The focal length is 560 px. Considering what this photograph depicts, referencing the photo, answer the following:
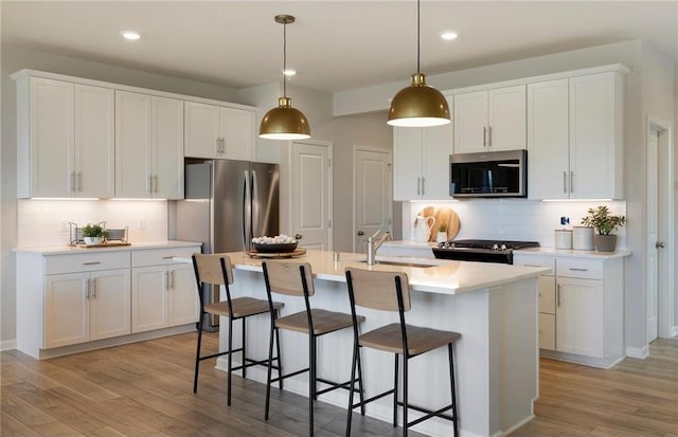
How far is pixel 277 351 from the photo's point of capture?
3.95 meters

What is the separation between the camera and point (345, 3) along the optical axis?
3.91 meters

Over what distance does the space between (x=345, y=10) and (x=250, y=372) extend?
2741 millimetres

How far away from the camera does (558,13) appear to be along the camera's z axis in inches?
161

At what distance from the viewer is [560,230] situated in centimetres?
502

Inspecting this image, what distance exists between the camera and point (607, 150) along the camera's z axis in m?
4.64

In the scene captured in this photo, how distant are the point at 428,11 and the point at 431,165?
1.96 meters

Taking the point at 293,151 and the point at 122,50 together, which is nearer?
the point at 122,50

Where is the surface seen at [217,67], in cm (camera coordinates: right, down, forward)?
(-124, -154, 571)

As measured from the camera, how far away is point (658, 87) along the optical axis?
16.9 feet

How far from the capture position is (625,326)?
477cm

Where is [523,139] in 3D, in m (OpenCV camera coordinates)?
(1.68, -0.72, 5.09)

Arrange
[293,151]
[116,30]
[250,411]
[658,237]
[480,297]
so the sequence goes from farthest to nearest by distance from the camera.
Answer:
1. [293,151]
2. [658,237]
3. [116,30]
4. [250,411]
5. [480,297]

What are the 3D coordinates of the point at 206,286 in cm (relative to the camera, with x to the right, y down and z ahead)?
(-137, 70, 575)

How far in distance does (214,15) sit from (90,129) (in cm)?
183

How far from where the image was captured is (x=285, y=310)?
3969 mm

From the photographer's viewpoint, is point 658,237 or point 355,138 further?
point 355,138

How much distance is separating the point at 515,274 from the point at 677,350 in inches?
110

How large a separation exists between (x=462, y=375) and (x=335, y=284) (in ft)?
3.35

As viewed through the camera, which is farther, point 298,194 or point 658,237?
point 298,194

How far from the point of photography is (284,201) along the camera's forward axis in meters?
6.55

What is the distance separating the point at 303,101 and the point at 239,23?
2386 millimetres

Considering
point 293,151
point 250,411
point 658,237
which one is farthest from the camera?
point 293,151
